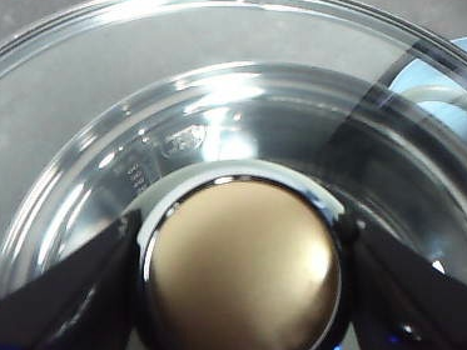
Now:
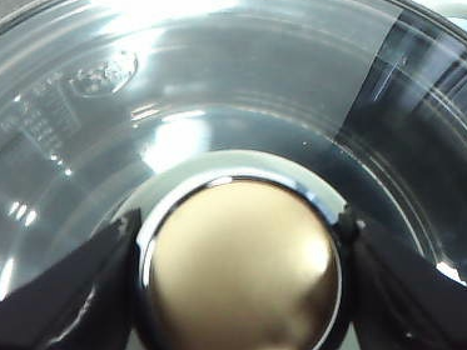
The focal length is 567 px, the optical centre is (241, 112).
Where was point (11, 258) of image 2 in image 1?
hidden
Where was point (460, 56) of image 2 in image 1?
[435, 124]
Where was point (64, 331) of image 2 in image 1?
on the gripper
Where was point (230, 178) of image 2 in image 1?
moved
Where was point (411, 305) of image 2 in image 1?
on the gripper
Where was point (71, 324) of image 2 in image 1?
on the gripper
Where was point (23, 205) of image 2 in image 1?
hidden
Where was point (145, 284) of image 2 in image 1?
moved
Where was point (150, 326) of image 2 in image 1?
on the gripper
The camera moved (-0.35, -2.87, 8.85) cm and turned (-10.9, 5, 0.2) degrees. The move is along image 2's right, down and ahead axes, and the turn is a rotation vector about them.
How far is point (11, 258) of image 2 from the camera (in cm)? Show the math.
Match in image 1: hidden, so can't triangulate
Depth ~ 20.1 cm
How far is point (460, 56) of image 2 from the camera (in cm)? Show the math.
Match in image 1: (435, 124)
Lens distortion: small
Without the rotation = (435, 124) rotated by (10.9, -5, -0.2) degrees = (383, 16)
Disparity in x = 383 - 460 = -77 px
Pixels from centre = 383 - 241 = 142 px
Depth = (focal length * move right - pixels from centre * move ahead) / disparity = (567 * (-0.35) - 142 * 8.85) / (-77) = (-198.45 - 1256.7) / (-77) = -1455.15 / (-77) = 18.9 cm
